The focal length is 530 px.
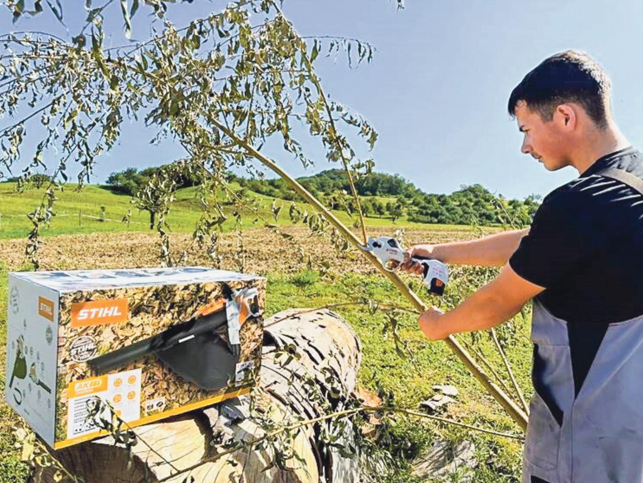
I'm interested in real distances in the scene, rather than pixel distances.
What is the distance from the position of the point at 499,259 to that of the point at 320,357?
1.41 m

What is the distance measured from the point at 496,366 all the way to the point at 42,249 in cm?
1303

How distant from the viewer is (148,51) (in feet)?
5.11

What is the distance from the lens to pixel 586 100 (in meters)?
1.51

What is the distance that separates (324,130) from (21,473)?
2952 mm

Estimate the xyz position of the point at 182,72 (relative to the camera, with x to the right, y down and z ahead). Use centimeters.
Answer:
(-47, -57, 178)

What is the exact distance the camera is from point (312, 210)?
223 centimetres

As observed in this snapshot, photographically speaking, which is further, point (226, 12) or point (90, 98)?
point (90, 98)

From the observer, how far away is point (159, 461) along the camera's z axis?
1.91 meters

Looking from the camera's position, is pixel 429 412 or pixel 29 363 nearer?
pixel 29 363

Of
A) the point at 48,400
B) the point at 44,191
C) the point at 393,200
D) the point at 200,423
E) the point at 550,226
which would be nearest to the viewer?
the point at 550,226

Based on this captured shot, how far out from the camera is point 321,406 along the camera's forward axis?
2.48 metres

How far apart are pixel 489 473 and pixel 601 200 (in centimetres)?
257

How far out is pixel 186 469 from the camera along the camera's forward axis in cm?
151

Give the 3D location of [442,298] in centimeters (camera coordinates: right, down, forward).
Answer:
(63, 30, 274)

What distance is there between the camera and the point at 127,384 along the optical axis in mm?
1816

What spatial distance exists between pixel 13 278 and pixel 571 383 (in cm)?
194

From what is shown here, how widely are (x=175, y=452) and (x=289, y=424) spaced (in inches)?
18.9

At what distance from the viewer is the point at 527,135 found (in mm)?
1618

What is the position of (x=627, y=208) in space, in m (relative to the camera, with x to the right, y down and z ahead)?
(0.81, -0.09, 1.39)

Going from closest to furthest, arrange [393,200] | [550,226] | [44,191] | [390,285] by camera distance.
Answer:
[550,226]
[44,191]
[393,200]
[390,285]

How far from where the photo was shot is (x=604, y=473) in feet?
4.84

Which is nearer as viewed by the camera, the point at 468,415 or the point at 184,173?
the point at 184,173
